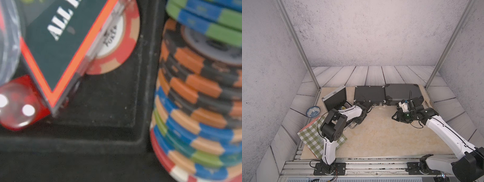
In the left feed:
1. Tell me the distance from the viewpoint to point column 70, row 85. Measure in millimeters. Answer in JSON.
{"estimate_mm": 81}
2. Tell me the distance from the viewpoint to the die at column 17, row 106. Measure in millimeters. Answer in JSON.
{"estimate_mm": 79}
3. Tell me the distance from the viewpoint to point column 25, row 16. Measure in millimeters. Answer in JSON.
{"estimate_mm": 77}
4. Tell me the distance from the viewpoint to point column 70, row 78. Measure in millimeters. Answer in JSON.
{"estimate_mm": 80}
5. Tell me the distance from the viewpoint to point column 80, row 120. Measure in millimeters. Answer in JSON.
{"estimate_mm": 93}
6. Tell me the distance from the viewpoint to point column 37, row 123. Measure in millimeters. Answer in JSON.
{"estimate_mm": 89}
